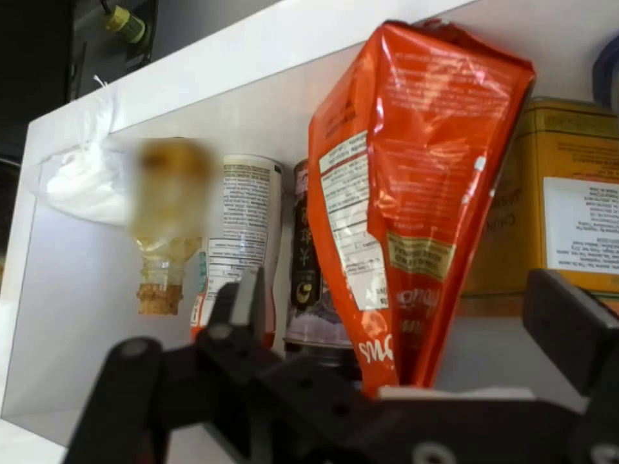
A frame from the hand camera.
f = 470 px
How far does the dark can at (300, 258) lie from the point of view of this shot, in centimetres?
32.6 cm.

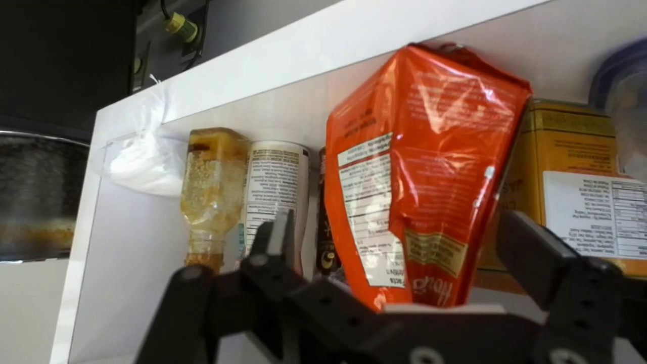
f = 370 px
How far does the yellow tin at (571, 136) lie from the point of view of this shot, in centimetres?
20.1 cm.

